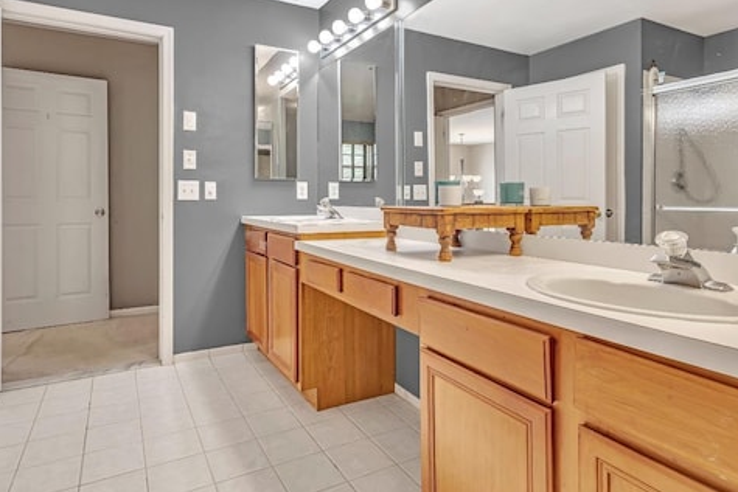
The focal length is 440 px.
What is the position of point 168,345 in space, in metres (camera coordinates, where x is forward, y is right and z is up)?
(2.59, -1.21, -0.59)

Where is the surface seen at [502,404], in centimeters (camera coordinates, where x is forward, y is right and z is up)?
(95, 27, -33)

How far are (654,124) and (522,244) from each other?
507 mm

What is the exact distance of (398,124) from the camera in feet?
7.18

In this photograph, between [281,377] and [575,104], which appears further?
[281,377]

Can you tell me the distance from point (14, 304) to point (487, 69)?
11.9 ft

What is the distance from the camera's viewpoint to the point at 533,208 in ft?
4.61

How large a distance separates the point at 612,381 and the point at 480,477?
0.44 meters

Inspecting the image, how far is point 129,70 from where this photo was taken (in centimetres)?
357

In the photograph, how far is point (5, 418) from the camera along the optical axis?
1906mm

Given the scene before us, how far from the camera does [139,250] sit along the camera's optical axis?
3729 millimetres

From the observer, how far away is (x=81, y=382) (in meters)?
2.32

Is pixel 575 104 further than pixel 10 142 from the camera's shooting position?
No

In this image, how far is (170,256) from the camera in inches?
101

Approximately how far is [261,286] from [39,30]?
2.83m

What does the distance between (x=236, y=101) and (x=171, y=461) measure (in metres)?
2.04

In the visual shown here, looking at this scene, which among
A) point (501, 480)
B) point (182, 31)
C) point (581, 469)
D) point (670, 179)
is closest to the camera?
point (581, 469)

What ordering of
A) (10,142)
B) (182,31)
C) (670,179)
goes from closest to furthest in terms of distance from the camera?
(670,179) → (182,31) → (10,142)

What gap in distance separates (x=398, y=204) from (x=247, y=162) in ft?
3.74

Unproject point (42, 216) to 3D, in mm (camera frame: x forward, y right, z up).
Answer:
(3261, -2541, 232)

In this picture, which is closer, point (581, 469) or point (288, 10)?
point (581, 469)

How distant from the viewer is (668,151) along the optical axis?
118 centimetres

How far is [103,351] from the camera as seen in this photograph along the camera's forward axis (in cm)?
279
